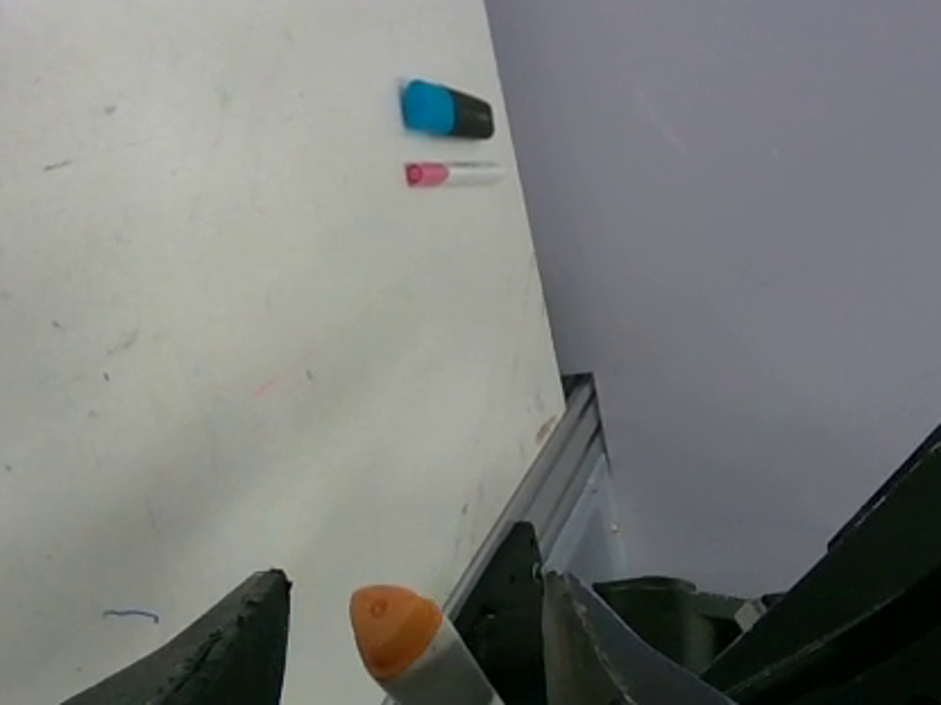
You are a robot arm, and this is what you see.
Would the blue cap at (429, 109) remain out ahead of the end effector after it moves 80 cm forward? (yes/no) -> no
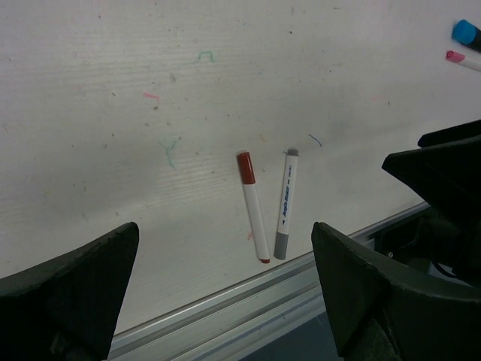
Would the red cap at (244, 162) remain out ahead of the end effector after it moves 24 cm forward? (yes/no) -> no
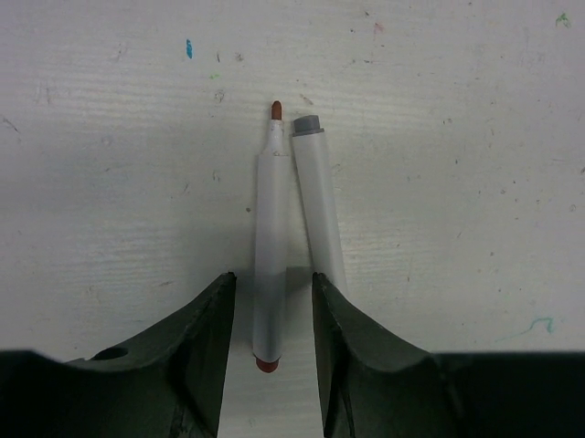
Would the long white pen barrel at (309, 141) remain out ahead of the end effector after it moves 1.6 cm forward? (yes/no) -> yes
